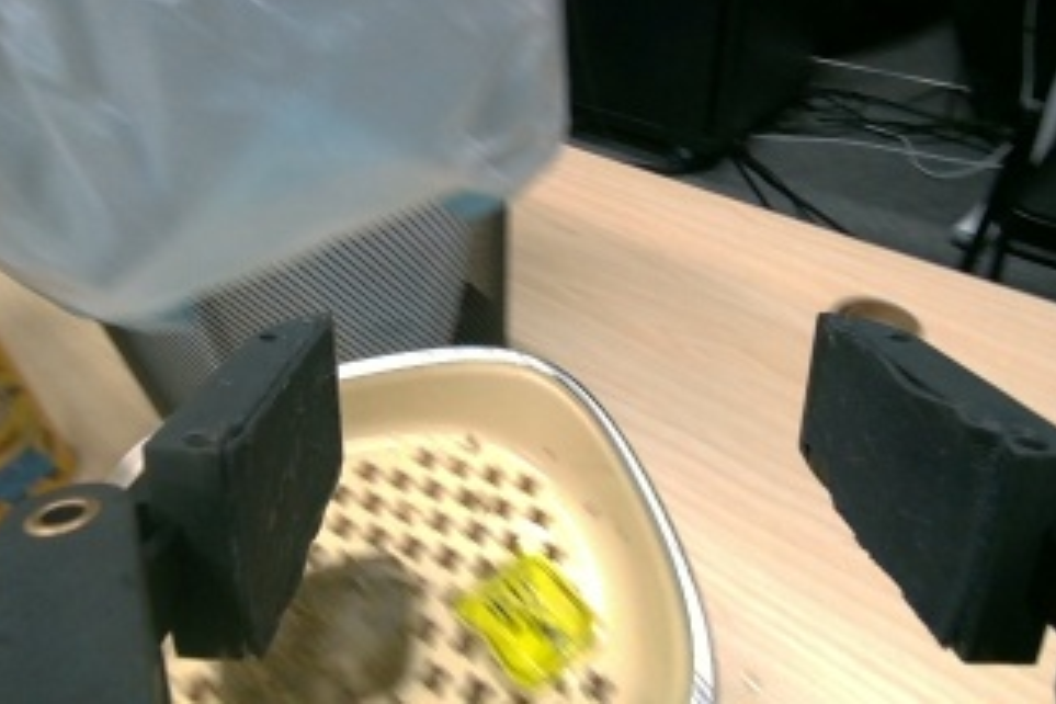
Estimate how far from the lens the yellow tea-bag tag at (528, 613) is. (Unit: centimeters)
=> It's roughly 18.4 cm from the lens.
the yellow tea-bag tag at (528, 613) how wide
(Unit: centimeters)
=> Somewhere near 2.6 cm.
